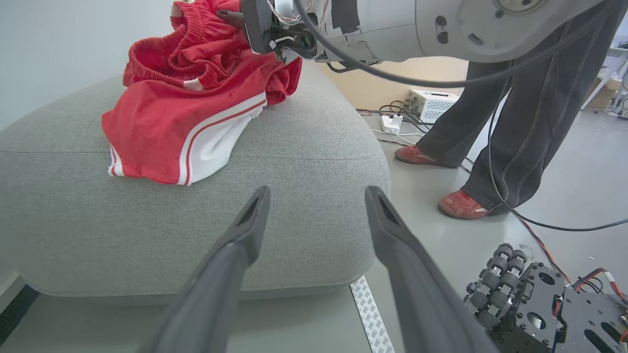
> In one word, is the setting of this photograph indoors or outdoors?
Indoors.
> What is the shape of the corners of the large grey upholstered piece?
Its corners are rounded.
> Need to know the nearer one: the white box at pixel (431, 102) or the grey seat at pixel (294, 147). Answer in a sentence.
Comparing the white box at pixel (431, 102) and the grey seat at pixel (294, 147), the smaller distance from the camera belongs to the grey seat.
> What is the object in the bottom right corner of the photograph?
It is a dark mechanical platform with roller-covered wheels and wires, resembling a mobile robot base.
